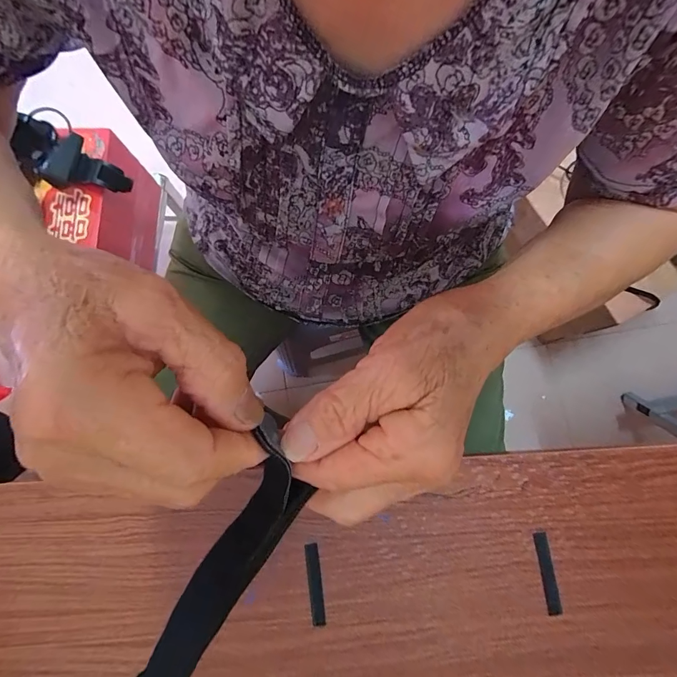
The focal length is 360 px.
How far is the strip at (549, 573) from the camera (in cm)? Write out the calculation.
Edges: (539, 531), (556, 616)
Actual size: about 6.3 cm
Size in the image = sqrt((556 - 539)^2 + (616 - 531)^2) = 87 px
Distance from the camera = focal length * actual size / size in the image = 360 * 6.3 / 87 = 26.1 cm
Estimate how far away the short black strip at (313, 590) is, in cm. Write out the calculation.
Edges: (310, 543), (320, 627)
Actual size: about 6.2 cm
Size in the image = sqrt((320 - 310)^2 + (627 - 543)^2) = 85 px
Distance from the camera = focal length * actual size / size in the image = 360 * 6.2 / 85 = 26.3 cm
